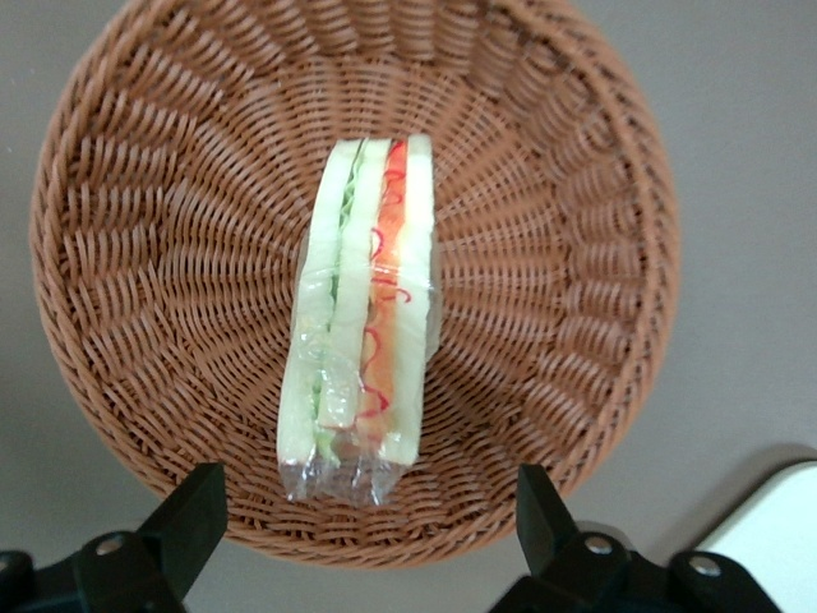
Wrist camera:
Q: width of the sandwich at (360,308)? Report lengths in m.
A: 0.055 m, roughly.
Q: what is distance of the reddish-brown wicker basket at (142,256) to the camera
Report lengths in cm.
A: 26.3 cm from the camera.
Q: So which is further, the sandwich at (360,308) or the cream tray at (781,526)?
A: My answer is the cream tray.
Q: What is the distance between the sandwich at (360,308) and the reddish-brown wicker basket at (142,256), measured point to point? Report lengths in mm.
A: Roughly 155 mm in a straight line.
